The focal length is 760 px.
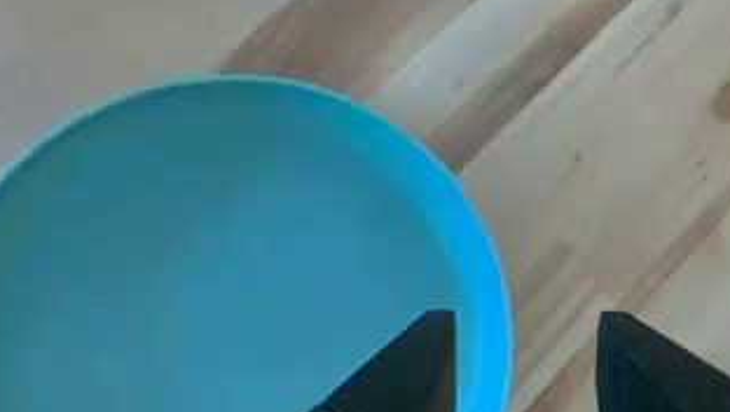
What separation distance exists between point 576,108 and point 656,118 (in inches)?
1.53

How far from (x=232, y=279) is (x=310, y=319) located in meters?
0.031

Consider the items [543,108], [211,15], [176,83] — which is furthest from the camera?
[543,108]

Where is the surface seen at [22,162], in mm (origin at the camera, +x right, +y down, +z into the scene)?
(-100, -13, 238)

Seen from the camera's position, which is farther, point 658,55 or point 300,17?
point 658,55

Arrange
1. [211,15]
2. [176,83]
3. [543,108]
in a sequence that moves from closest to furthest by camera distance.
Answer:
[176,83] → [211,15] → [543,108]

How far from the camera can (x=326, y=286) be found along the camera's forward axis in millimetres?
279

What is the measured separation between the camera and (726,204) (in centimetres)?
32.0

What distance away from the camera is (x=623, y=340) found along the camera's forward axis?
0.090m

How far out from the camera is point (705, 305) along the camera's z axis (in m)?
0.317

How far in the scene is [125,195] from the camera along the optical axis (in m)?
0.261

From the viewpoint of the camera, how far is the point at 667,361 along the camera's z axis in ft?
0.273

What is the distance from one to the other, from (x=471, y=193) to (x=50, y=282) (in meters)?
0.149

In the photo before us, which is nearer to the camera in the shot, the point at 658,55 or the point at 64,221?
the point at 64,221

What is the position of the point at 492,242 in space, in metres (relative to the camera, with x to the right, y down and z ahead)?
(0.047, 0.013, 0.273)

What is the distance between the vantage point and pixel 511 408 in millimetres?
296

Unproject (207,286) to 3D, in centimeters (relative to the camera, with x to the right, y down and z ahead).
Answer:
(-5.3, 2.8, 27.0)

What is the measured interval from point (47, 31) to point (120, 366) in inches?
4.40

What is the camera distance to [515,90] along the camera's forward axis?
0.975ft

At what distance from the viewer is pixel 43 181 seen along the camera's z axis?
247 millimetres

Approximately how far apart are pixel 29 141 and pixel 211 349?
9.0 cm

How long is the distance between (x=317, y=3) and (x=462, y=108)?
0.217 ft

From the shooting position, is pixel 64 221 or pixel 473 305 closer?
pixel 64 221
